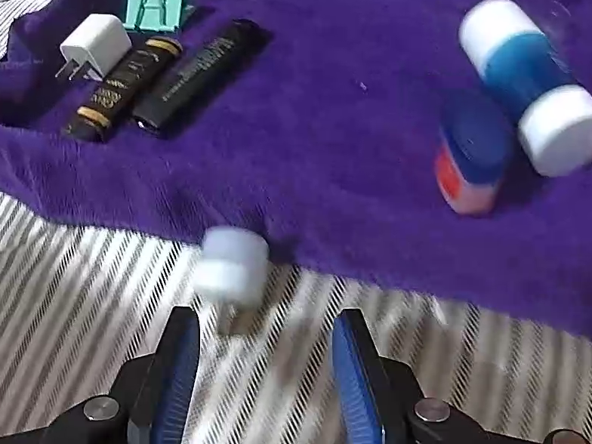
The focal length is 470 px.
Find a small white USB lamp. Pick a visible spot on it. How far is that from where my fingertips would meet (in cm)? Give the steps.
Where the fingertips would meet: at (268, 330), depth ≈ 12.9 cm
Small white USB lamp: at (231, 268), depth ≈ 14.3 cm
Ahead = object depth − fingertip depth = 14.3 − 12.9 = 1.4 cm
Right of the fingertips ≈ -1.1 cm
Down from the fingertips ≈ -1.6 cm
Straight-line distance = √(ahead² + right² + down²) = √(1.4² + (-1.1)² + (-1.6)²) = 2.4 cm
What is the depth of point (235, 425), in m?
0.135
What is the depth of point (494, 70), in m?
0.164
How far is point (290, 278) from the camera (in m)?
0.160
